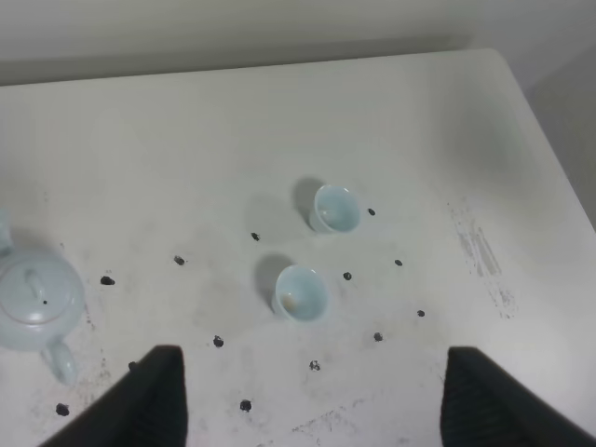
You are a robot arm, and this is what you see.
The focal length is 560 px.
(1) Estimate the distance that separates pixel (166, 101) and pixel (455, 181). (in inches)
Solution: 15.6
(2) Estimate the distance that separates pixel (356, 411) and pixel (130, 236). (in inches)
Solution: 10.8
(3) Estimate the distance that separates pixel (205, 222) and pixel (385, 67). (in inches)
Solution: 14.6
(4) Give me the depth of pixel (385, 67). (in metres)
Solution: 0.774
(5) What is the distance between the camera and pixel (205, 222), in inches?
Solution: 21.8
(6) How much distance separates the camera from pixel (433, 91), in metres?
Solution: 0.808
